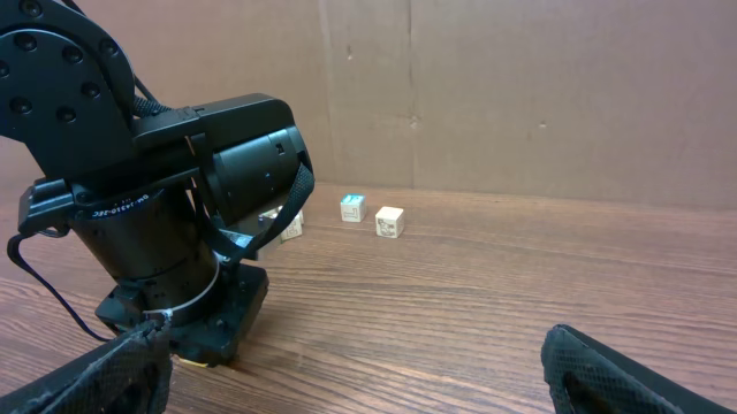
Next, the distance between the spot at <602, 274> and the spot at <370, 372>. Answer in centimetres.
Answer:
27.6
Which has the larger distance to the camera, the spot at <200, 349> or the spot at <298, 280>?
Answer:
spot at <298, 280>
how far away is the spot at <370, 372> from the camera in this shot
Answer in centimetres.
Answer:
30.9
